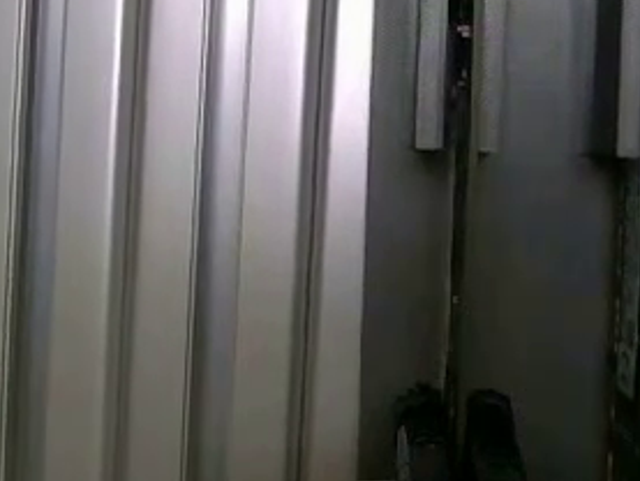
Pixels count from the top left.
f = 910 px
[request] How far does the point at 326,121 lie from the point of view of this shot? Give it in centimeters. Round it. Digits only.
[reply] 19
[request] Compare the point at 266,255 with the point at 484,17: which one is closer to the camera?
[reply] point at 484,17
[request] The point at 497,1 vs the point at 433,195, which is nearer the lens?
[reply] point at 497,1
[request] Tell me the distance from the camera to the point at 222,250. Give it in centimeters. Round it. Digits only.
[reply] 20
[request] Work out how far the point at 79,52 is from the camera's viewpoint. Give it in centimeters. Round it. Digits only.
[reply] 20
